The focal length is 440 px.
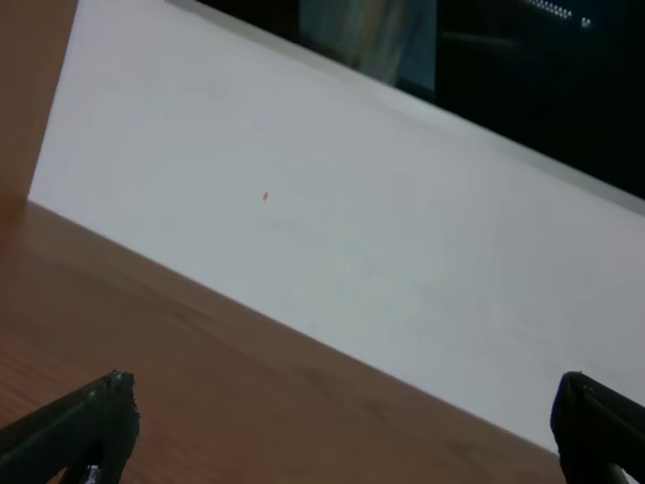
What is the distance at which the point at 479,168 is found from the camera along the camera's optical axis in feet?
1.890

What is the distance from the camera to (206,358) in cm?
50.6

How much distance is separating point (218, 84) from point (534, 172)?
17.71 inches

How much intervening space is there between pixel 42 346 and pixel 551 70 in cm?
69.4

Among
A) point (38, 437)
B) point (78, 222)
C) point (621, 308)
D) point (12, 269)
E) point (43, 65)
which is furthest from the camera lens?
point (78, 222)

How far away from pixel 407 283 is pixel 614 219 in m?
0.284

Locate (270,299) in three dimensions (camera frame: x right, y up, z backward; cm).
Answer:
(-7.7, -8.6, -66.1)

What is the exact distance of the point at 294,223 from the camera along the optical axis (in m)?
0.634

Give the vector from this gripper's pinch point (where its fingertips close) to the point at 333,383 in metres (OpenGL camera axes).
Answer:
(0.012, -0.150, -0.470)

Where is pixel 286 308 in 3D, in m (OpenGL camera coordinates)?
(-0.053, -0.100, -0.659)

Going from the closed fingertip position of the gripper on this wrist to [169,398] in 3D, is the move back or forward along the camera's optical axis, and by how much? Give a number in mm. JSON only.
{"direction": "forward", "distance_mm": 328}

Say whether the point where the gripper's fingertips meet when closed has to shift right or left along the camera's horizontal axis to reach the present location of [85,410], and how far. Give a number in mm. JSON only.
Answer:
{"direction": "left", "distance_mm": 45}

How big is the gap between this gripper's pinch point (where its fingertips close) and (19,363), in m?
0.405

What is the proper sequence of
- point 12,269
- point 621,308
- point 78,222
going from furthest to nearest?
point 78,222, point 621,308, point 12,269

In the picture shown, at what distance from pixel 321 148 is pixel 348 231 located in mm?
122

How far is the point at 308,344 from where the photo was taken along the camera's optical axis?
63.2 cm

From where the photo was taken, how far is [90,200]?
68.7 cm

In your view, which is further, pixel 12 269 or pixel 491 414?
pixel 491 414

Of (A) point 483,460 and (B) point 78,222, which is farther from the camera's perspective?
(B) point 78,222

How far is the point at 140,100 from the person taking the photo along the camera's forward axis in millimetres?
645

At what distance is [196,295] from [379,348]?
0.912ft

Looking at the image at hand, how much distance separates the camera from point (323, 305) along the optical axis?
64.7 cm

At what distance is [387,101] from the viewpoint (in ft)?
1.918

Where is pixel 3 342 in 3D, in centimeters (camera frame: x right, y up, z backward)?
(-29.1, -9.1, -40.6)

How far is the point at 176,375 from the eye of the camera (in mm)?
459

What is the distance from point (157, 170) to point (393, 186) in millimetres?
349

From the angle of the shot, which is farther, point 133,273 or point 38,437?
point 133,273
